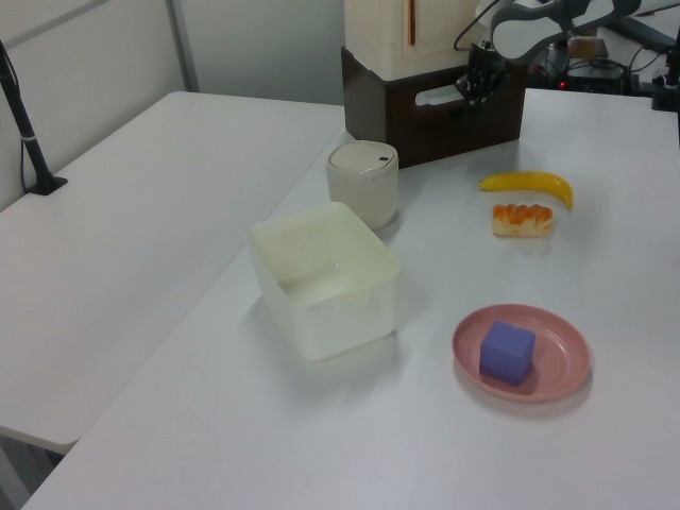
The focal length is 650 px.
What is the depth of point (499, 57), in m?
1.276
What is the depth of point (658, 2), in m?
0.965
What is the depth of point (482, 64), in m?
1.291
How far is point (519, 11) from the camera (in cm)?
107.7
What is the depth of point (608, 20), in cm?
99.7
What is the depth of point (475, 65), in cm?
130.4
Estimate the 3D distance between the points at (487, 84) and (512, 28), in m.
0.278
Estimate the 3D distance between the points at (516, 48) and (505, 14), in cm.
6.0
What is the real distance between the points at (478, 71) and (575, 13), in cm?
32.2
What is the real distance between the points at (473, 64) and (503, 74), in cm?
9.0
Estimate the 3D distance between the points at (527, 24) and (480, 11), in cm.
17.2
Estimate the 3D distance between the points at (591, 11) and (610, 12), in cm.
2.8
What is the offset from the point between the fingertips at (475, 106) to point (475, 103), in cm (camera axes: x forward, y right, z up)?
-1.9, -0.4, 0.3
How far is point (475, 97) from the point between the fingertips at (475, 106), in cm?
3.9
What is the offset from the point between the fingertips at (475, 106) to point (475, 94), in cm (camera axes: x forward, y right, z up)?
-4.6, -1.0, 1.7
